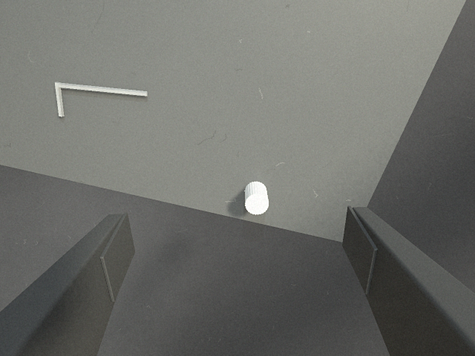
What does the arm have to do, in the gripper's frame, to bring its fingertips to the hex key? Report lengths in cm.

8.9cm to the left / 2.4cm up / 11.8cm forward

Looking at this frame, how far are the fingertips from the cap? Report lengths in cm.

About 10.8cm

What vertical correction in the tool frame aligns the tool tip with the spot at <93, 17>? Report lengths in cm.

6.5cm up

From the fingertips, how would one move along the gripper's axes to arrive at the spot at <133, 312>? Report lengths in cm.

8.9cm to the left / 16.7cm down / 11.6cm forward

To grab the spot at <93, 17>, do I steer left or right?

Left

